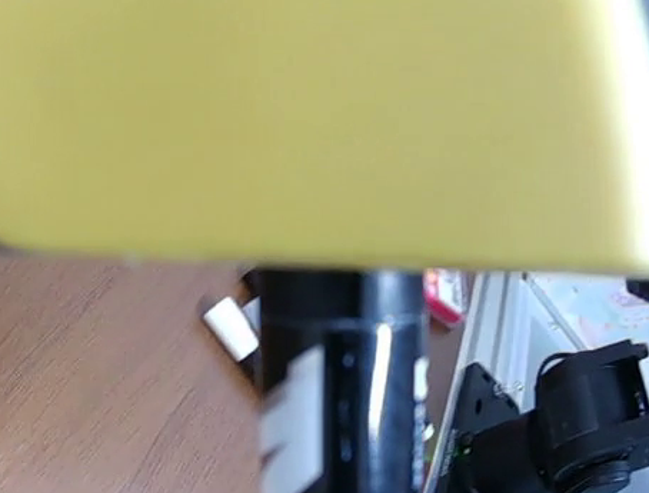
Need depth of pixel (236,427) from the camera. 29.7 cm
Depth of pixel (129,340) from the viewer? 28.1 cm
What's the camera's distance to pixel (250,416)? 30.6 cm
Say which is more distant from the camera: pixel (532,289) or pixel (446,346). pixel (532,289)
